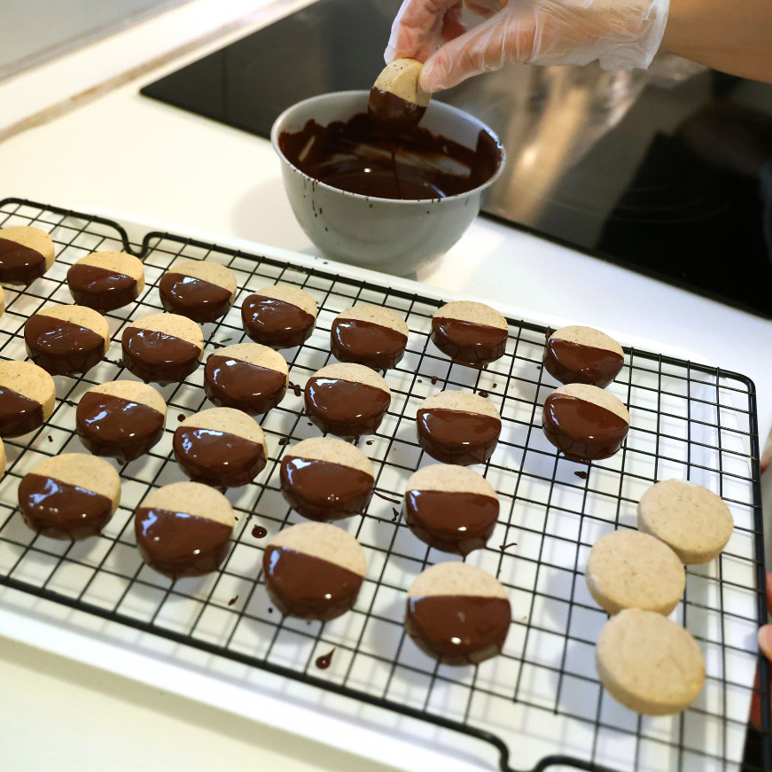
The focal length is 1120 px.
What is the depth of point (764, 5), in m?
0.63
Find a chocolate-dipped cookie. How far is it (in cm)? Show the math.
Location: (457, 613)
Edges: (410, 586), (505, 640)
Size in the image = sqrt((505 - 410)^2 + (640 - 586)^2) = 109 px
True size ≈ 4.9 cm
Distance from the camera = focal length * true size / size in the image = 1120 * 4.9 / 109 = 50.3 cm
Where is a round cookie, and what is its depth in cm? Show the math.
Location: (649, 663)
Edges: (603, 626), (694, 698)
Size in the image = sqrt((694 - 603)^2 + (698 - 626)^2) = 116 px
True size ≈ 5.2 cm
Distance from the camera = focal length * true size / size in the image = 1120 * 5.2 / 116 = 50.2 cm
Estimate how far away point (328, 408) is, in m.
0.58
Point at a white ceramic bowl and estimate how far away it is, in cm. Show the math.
Location: (370, 214)
Edges: (274, 149), (465, 228)
Size in the image = sqrt((465 - 274)^2 + (228 - 149)^2) = 207 px
True size ≈ 12.5 cm
Distance from the camera = focal length * true size / size in the image = 1120 * 12.5 / 207 = 67.6 cm
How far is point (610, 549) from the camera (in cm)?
53.3
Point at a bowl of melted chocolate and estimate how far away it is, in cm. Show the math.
Location: (384, 179)
Edges: (282, 164), (486, 191)
Size in the image = sqrt((486 - 282)^2 + (191 - 164)^2) = 206 px
True size ≈ 13.1 cm
Distance from the camera = focal length * true size / size in the image = 1120 * 13.1 / 206 = 71.2 cm
